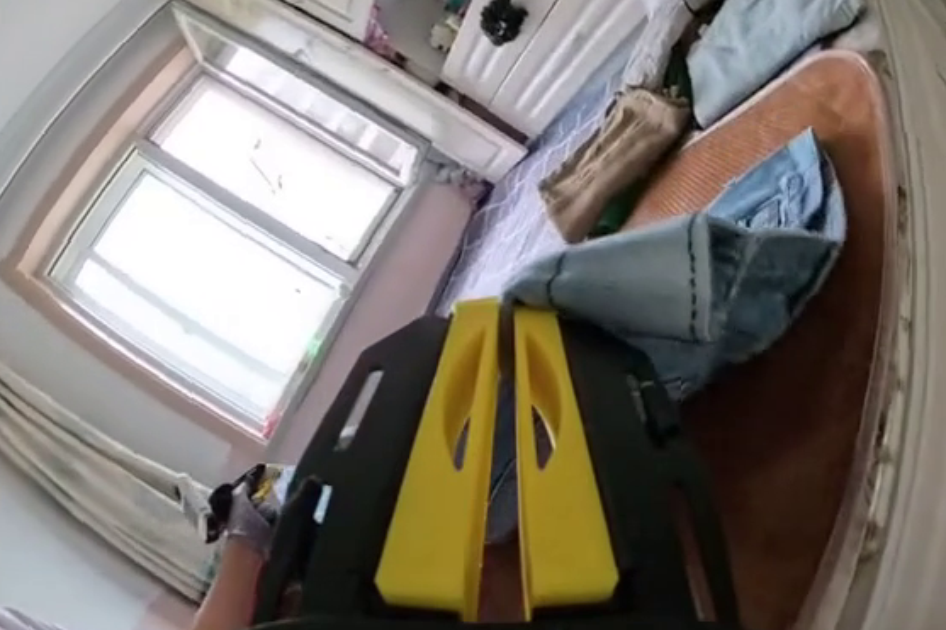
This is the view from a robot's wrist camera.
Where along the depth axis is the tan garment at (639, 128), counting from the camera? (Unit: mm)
932 mm
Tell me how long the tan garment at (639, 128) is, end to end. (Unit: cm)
35.7 cm
